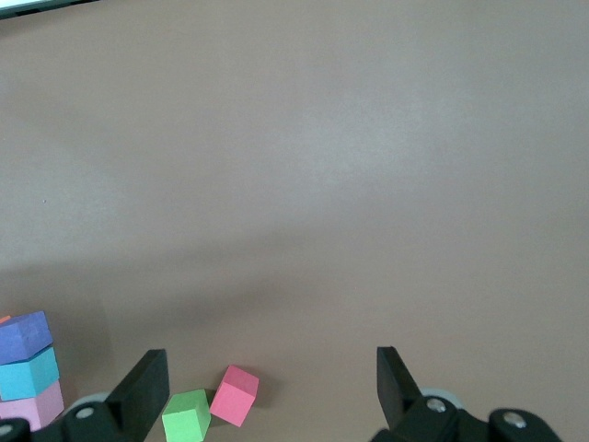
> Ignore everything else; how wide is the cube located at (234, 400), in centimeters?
approximately 6.1 cm
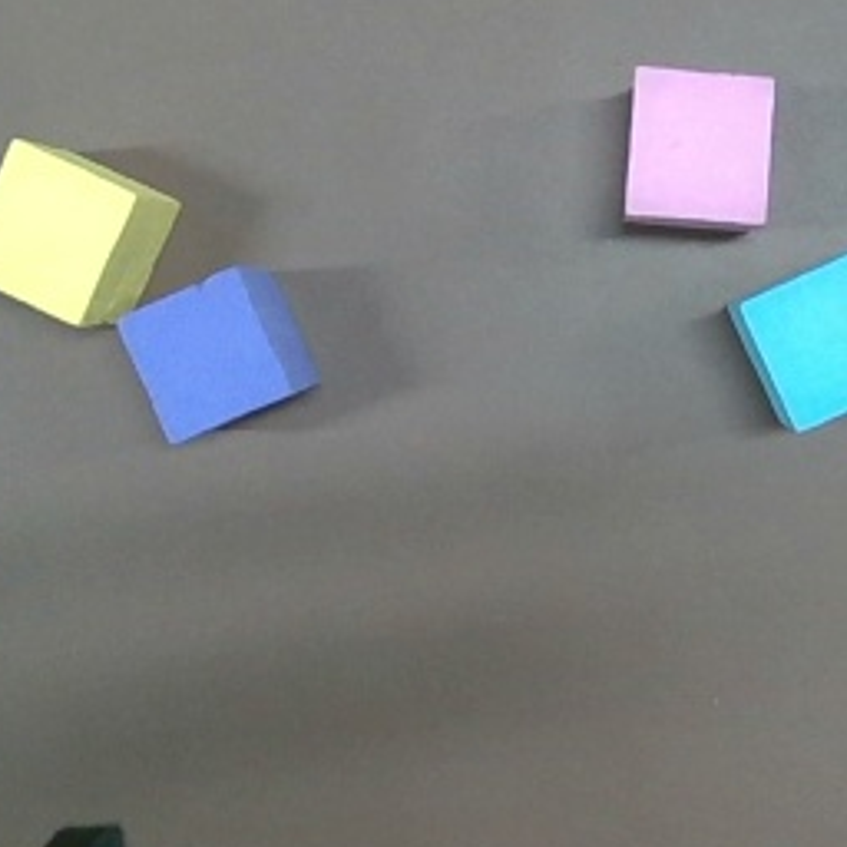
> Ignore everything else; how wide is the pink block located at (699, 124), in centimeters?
approximately 5.8 cm
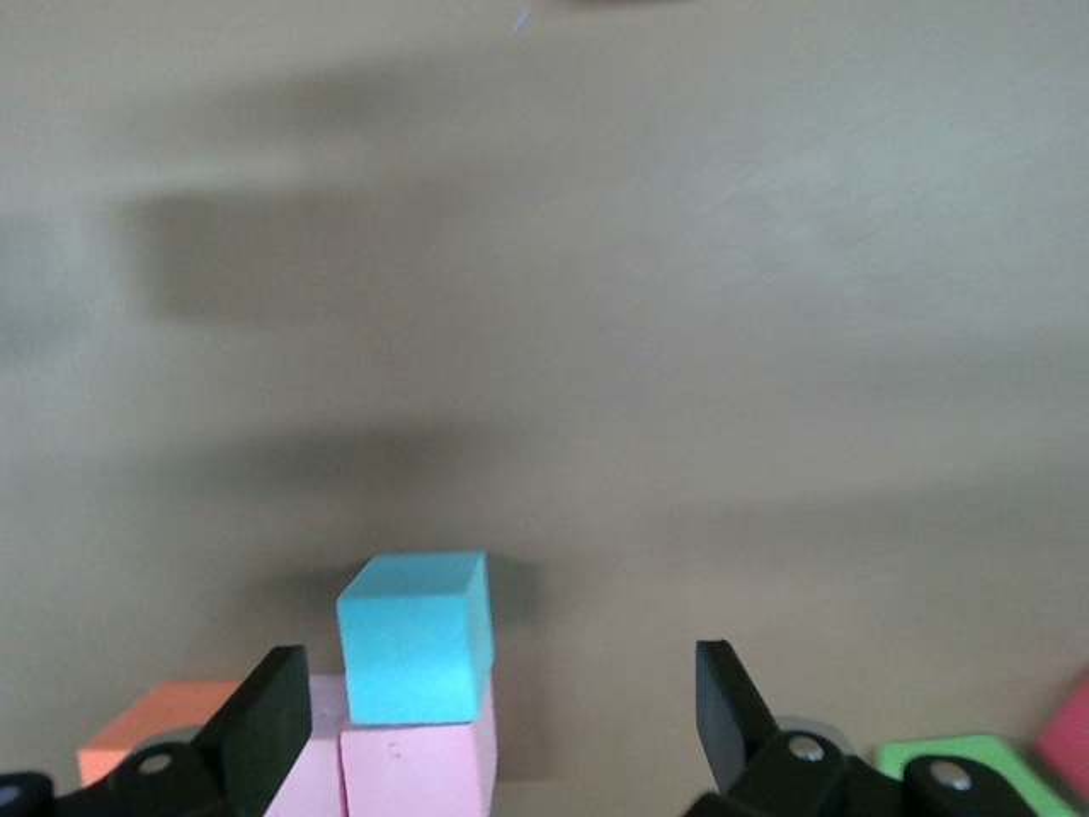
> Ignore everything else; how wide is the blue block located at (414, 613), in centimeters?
approximately 7.5 cm
